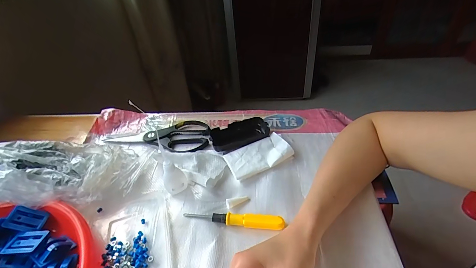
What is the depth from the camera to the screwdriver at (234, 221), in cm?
36.6
